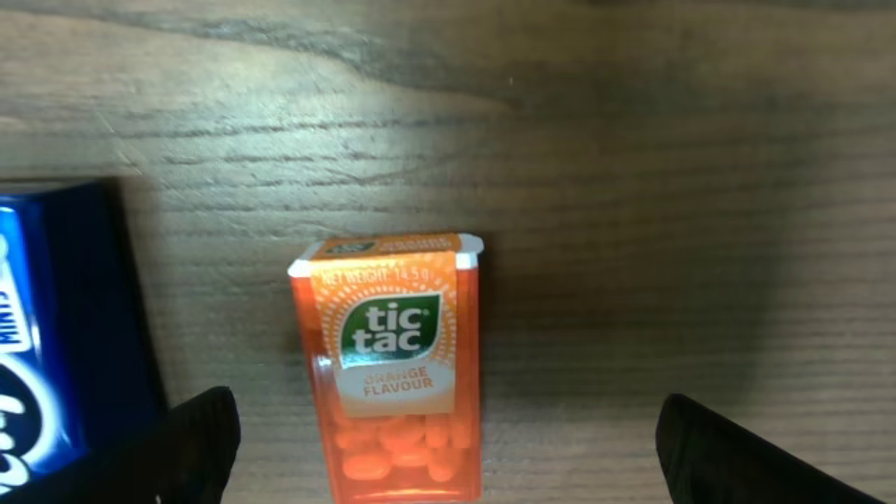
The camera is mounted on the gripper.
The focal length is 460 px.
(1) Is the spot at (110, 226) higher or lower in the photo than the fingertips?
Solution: higher
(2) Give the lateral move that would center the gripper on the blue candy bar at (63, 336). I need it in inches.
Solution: 3.1 inches left
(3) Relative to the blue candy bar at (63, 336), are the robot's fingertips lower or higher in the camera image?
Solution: lower
